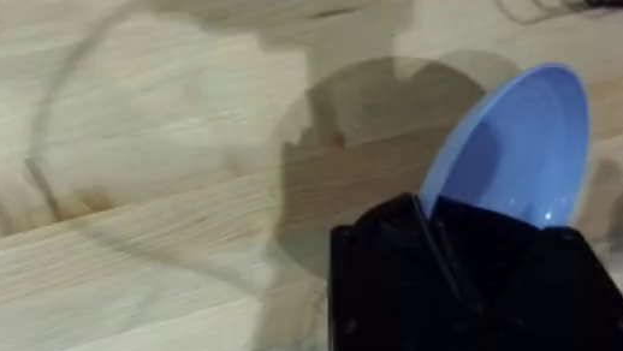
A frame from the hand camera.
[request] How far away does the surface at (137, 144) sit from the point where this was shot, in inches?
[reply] 11.6
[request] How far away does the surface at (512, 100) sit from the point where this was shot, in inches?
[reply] 8.4
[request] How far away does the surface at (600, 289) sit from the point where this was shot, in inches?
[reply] 5.2
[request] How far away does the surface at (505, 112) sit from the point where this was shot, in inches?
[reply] 8.5
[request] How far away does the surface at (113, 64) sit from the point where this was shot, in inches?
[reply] 11.1
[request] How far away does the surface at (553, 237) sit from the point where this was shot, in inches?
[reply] 6.2
